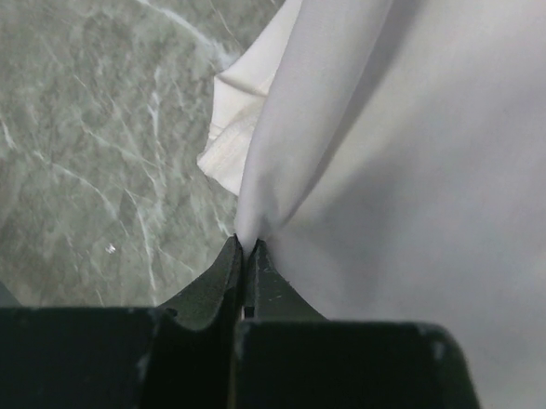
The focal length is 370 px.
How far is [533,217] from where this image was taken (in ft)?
0.52

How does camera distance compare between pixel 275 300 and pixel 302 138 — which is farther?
pixel 302 138

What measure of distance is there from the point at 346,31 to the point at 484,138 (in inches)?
3.02

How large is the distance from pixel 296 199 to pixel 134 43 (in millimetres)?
148

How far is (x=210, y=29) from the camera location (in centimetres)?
20.7

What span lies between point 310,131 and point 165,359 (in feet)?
0.43

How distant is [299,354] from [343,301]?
0.507ft

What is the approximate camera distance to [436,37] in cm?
14.9

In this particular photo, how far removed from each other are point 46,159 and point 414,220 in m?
0.25

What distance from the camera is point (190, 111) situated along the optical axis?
21.6cm

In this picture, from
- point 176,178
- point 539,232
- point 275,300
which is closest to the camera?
point 275,300

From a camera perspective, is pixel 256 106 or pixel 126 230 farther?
pixel 126 230

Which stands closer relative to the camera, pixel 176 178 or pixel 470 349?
pixel 470 349

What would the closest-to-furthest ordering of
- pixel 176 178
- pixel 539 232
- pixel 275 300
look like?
pixel 275 300, pixel 539 232, pixel 176 178

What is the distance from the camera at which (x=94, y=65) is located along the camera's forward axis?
23.4 cm

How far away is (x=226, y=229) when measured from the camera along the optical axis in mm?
216

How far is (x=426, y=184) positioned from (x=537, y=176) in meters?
0.04

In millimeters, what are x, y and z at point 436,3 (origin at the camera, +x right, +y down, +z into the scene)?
(65, -80, 144)

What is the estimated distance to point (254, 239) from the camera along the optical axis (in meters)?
0.14

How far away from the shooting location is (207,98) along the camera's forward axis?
21.1 cm

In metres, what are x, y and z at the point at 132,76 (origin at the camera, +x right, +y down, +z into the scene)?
(-0.088, -0.081, 0.226)

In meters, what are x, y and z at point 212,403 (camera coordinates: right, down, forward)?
(-0.011, 0.036, 0.065)

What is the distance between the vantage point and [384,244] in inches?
6.97
